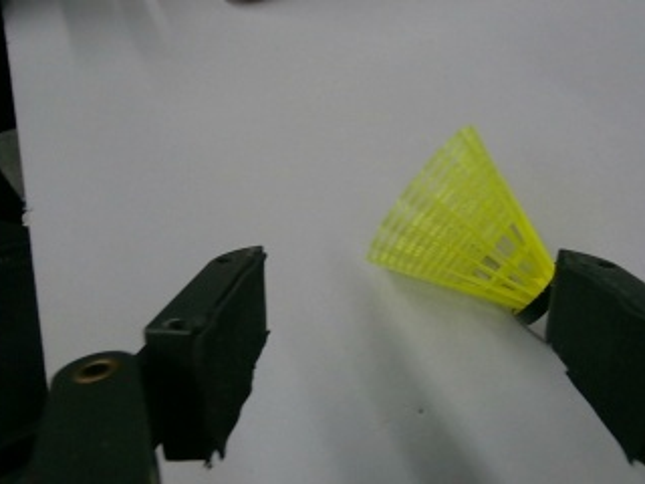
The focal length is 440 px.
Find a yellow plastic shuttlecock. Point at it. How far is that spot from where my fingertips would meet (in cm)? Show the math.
Where the fingertips would meet: pixel (398, 275), depth: about 11.2 cm
Yellow plastic shuttlecock: pixel (454, 238), depth: about 15.0 cm
Ahead = object depth - fingertip depth = 15.0 - 11.2 = 3.8 cm
Right of the fingertips: about 2.2 cm
Down from the fingertips: about -1.0 cm
Total distance = sqrt(ahead^2 + right^2 + down^2) = sqrt(3.8^2 + 2.2^2 + (-1.0)^2) = 4.5 cm
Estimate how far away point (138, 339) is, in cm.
18.3
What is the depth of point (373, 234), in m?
0.200
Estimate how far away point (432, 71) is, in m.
0.263
